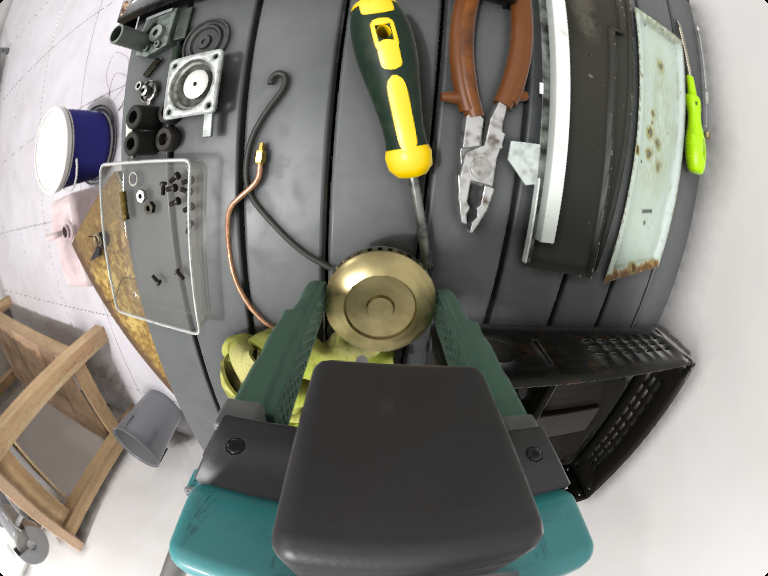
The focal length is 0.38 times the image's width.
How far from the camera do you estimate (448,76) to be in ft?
0.450

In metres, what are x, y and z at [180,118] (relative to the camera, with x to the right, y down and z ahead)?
(-0.139, -0.115, 0.138)

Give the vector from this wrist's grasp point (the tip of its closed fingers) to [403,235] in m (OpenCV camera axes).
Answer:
(0.014, -0.039, 0.010)

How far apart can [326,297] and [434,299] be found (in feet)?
0.195

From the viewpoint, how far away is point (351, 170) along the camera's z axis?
0.530 ft

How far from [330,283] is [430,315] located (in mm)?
58

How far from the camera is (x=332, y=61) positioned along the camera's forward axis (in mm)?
133

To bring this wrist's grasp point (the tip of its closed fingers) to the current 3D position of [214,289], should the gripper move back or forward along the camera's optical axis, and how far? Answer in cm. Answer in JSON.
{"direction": "forward", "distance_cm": 2.4}

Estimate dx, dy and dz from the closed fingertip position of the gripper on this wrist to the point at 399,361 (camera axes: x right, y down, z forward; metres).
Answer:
(0.014, 0.051, 0.051)

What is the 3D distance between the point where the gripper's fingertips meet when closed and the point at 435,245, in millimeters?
50

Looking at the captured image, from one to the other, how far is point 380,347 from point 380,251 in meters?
0.058

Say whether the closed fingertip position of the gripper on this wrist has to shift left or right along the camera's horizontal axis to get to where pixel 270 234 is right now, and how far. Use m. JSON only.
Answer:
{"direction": "left", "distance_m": 0.072}

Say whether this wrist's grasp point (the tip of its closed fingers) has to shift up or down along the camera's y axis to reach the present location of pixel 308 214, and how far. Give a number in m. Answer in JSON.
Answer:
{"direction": "up", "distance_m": 0.052}

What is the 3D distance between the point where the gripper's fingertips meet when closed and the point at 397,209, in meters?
0.055

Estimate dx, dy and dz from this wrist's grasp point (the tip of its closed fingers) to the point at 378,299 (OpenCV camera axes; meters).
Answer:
(-0.001, 0.000, -0.015)

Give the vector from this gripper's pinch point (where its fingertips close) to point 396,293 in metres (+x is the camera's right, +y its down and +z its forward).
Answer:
(0.009, -0.003, -0.014)

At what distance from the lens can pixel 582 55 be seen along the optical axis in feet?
0.390

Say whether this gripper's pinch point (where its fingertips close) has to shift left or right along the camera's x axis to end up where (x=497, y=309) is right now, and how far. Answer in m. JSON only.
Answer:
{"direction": "right", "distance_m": 0.086}

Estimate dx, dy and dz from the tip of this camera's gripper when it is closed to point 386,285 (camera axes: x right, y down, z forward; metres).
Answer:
(0.003, -0.007, -0.016)

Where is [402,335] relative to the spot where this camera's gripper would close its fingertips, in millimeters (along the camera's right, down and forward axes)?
(13, 21, -5)
